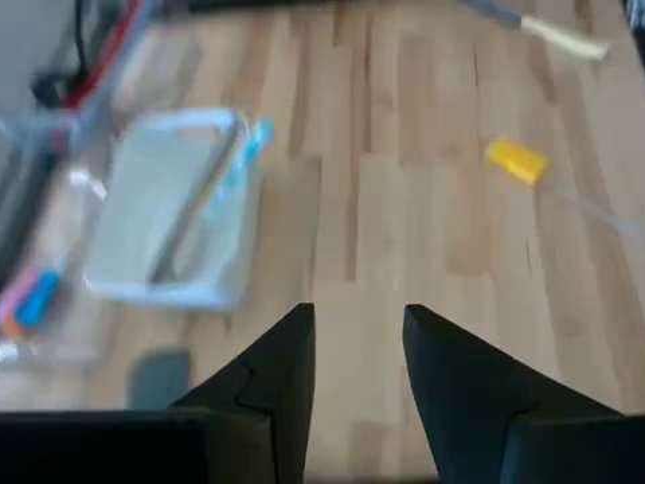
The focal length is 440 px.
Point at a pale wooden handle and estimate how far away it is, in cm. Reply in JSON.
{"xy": [587, 47], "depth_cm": 50.6}
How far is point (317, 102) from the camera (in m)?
0.544
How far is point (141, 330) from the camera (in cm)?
44.7
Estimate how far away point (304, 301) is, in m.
0.433
